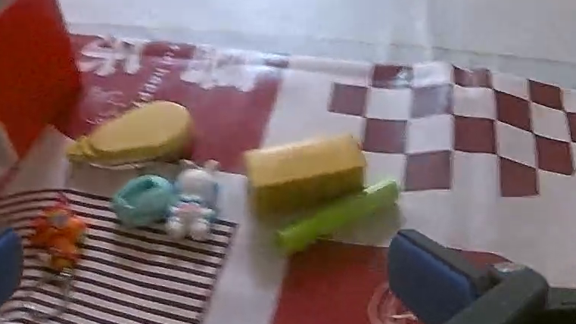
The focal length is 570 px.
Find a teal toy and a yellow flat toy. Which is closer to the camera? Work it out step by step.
Teal toy: pixel (144, 199), depth ~ 34.4 cm
Yellow flat toy: pixel (137, 134), depth ~ 38.9 cm
Compare the depths: 34.4 < 38.9
Closer: teal toy
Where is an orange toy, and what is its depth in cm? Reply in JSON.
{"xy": [61, 229], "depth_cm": 34.4}
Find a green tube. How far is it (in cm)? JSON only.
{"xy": [337, 214], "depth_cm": 32.4}
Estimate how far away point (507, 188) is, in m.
0.323
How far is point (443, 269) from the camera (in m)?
0.100
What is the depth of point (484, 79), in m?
0.394
